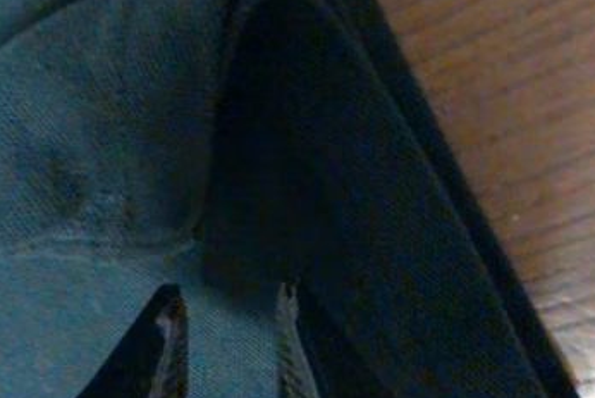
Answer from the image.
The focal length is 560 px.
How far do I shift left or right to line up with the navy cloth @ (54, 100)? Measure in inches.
Just about 1.2in to the left.
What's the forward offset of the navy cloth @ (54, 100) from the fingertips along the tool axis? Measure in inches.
0.7in or so.
